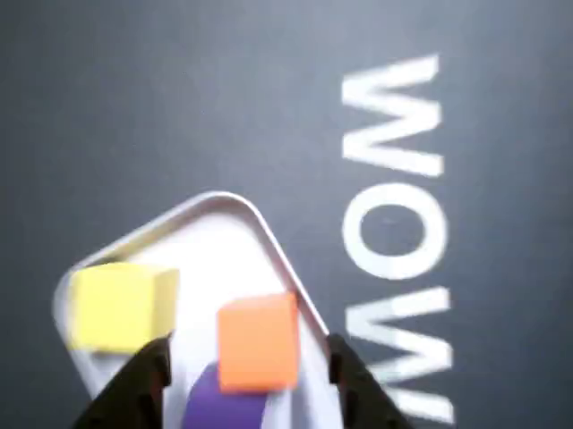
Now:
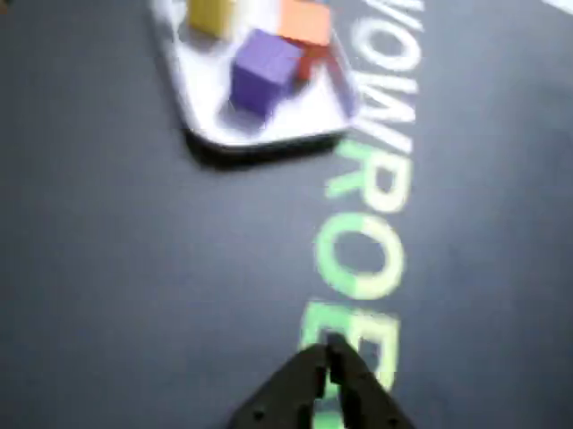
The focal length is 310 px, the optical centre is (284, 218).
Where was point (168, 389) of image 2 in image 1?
out of view
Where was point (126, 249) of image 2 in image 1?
out of view
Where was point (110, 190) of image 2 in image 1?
out of view
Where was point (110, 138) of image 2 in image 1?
out of view
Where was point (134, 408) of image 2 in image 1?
out of view
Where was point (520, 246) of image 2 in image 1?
out of view
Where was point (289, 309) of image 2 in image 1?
out of view
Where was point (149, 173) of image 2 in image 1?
out of view
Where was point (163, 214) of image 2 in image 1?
out of view
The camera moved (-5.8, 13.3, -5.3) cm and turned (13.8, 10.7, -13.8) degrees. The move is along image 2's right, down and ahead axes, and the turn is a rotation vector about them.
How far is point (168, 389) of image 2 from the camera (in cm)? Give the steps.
In image 1: out of view, so can't triangulate
Depth ≈ 11.4 cm
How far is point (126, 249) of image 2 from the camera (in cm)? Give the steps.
In image 1: out of view, so can't triangulate
Depth ≈ 12.4 cm
